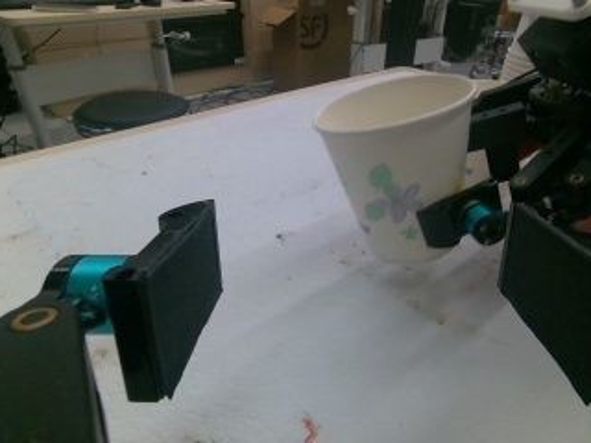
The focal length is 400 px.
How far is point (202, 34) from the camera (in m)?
2.509
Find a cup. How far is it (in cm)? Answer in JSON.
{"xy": [392, 128], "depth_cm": 17.6}
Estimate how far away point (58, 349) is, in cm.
5.5
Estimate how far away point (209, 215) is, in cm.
9.7
